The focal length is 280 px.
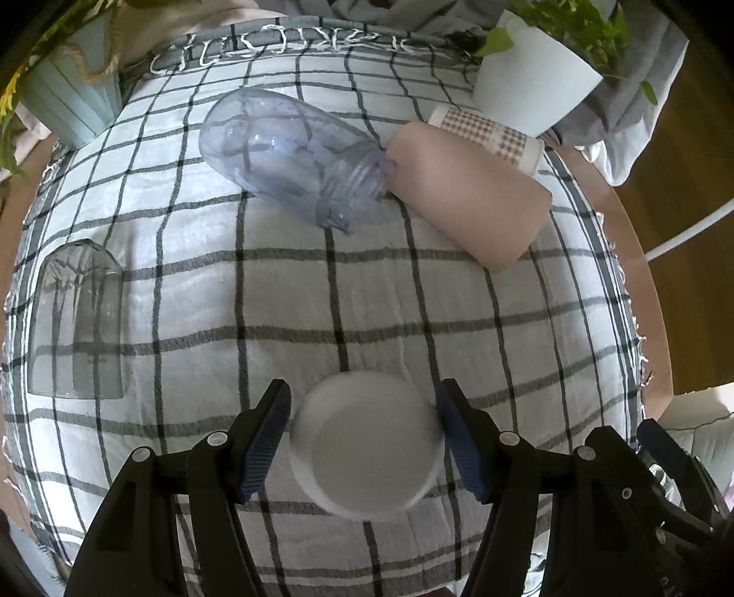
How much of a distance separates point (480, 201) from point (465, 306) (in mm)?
72

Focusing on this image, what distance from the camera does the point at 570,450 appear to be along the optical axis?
17.0 centimetres

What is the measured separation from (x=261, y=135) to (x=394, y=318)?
0.442 feet

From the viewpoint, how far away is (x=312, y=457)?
87mm

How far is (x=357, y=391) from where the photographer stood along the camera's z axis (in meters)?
0.10

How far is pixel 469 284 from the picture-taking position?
7.49 inches

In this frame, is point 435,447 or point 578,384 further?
point 578,384

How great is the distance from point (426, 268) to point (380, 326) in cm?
5.3

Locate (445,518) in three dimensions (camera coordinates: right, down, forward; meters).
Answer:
(0.053, 0.135, 0.142)

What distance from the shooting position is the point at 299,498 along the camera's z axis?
13.3cm

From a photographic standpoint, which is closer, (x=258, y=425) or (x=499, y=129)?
(x=258, y=425)

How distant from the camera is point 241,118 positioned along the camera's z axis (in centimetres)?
12.5

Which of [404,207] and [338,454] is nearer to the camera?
[338,454]

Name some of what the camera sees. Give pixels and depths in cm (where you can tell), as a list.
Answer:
- clear plastic bottle (293, 161)
- clear glass (77, 322)
- white plant pot (532, 87)
- blue vase (68, 106)
- checked cloth (367, 294): 17.4 cm
- white cup (367, 446): 8.9 cm

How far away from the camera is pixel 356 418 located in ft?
0.31

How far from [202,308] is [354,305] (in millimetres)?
95

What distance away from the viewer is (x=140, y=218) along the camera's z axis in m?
0.16

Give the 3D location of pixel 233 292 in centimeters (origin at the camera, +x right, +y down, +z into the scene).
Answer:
(-7.9, -1.2, 15.9)
